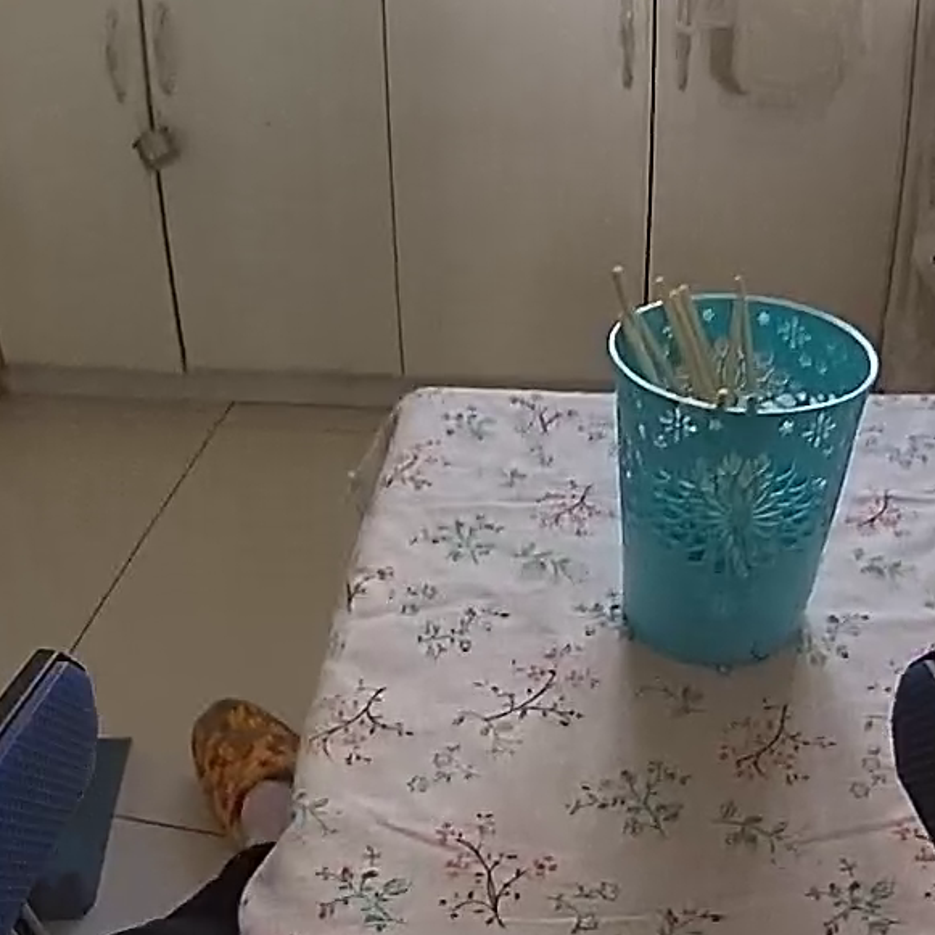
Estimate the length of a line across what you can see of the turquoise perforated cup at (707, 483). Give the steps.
Real span ~ 10.6 cm
Edge pixels: (620, 488), (844, 476)
Span in the image = sqrt((844 - 620)**2 + (488 - 476)**2) = 224 px
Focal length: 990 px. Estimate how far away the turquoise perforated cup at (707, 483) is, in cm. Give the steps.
Distance = focal length * real span / span in the image = 990 * 10.6 / 224 = 46.8 cm
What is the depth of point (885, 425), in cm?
68.9
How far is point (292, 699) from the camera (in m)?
1.039
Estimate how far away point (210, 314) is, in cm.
153.2
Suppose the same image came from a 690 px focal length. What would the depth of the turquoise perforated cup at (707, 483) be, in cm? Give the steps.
Distance = focal length * real span / span in the image = 690 * 10.6 / 224 = 32.7 cm
